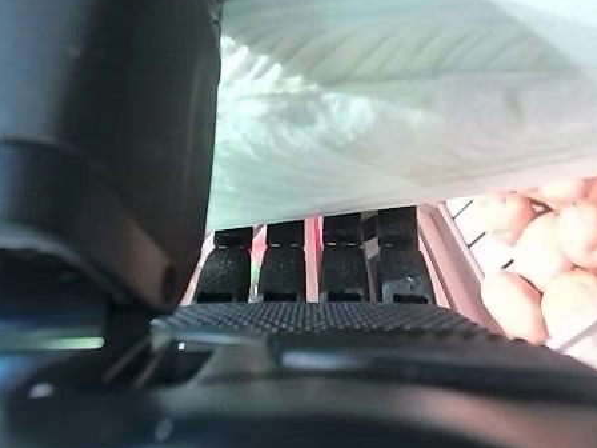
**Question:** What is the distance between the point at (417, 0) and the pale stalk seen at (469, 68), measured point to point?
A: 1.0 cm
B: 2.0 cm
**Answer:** B

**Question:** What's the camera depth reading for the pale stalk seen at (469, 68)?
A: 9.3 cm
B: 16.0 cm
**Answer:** A

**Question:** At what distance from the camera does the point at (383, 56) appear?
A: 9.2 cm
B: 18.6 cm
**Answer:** A

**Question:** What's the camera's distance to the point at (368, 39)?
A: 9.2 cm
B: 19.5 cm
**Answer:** A

